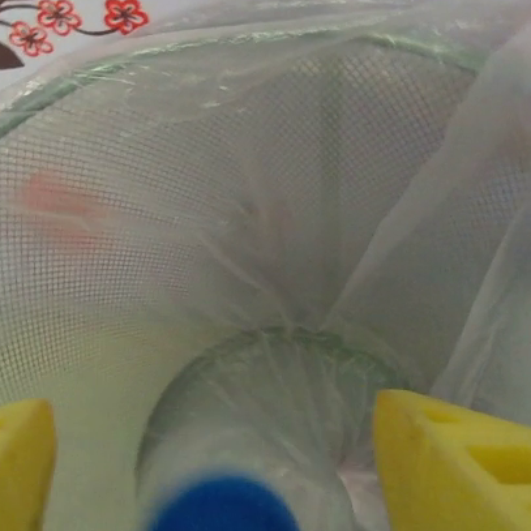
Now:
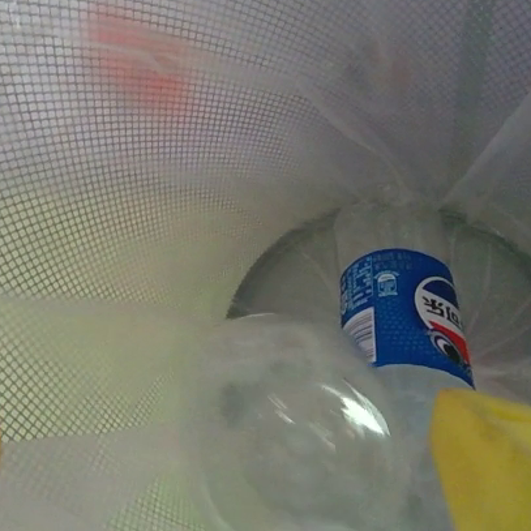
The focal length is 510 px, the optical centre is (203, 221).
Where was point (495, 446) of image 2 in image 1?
on the gripper
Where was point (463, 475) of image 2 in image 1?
on the gripper
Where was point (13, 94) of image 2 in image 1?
out of view
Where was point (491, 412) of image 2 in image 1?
on the gripper
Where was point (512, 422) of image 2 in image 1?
on the gripper
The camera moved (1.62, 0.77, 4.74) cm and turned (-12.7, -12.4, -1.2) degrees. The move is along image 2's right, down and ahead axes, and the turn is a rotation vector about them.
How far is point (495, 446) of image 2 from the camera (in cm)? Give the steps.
In image 1: it moves with the camera, so can't triangulate
Estimated depth: about 7.3 cm
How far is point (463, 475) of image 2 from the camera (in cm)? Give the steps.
In image 1: it moves with the camera, so can't triangulate
Estimated depth: about 8.2 cm
